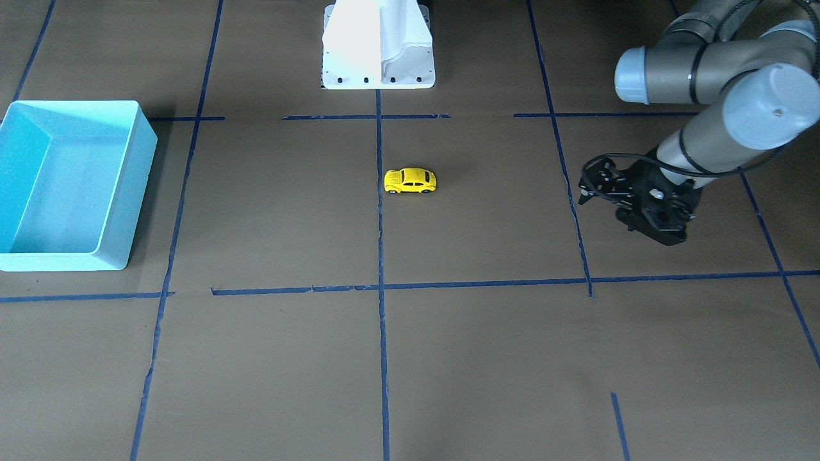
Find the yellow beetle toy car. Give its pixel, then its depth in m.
(403, 180), 0.896 m
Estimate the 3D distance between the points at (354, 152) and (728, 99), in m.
0.673
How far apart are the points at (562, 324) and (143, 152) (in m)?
0.876
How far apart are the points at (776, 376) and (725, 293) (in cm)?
16.1
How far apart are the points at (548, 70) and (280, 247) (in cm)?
75.3
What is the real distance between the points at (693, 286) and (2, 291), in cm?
129.0
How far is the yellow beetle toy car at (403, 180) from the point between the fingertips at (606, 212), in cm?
38.5
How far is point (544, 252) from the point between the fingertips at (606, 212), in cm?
17.7
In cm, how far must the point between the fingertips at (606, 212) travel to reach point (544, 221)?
18.6
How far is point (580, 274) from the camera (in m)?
0.862
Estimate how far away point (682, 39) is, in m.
0.579
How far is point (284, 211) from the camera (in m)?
0.886
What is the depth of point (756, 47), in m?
0.505
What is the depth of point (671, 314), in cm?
83.9
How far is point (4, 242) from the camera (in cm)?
81.7
